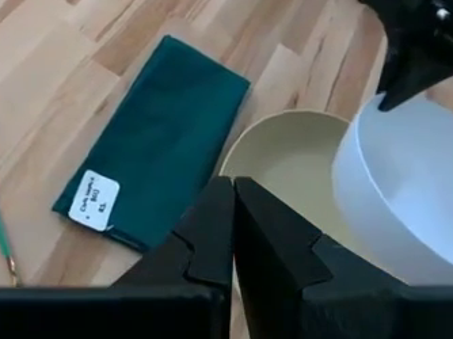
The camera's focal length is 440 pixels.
Would the centre of the photo get closer to the white bowl at pixel [433, 198] if the white bowl at pixel [433, 198] were nudged slightly rightward?
No.
To set a sponge in the opposite half of the image from the white bowl at pixel [433, 198], should the robot put it in the right or left half?
Left.
